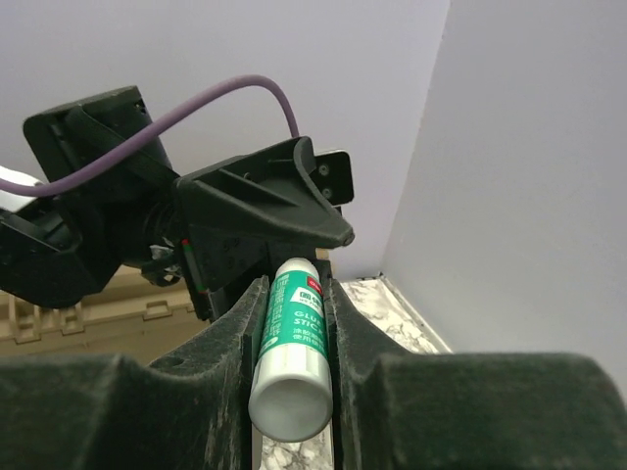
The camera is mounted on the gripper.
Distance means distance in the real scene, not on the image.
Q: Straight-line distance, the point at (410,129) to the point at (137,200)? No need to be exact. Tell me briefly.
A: ~65 cm
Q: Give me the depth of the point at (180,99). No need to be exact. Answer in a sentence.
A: I'd estimate 60 cm.
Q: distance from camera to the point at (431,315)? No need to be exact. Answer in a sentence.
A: The camera is 80 cm from the point at (431,315).
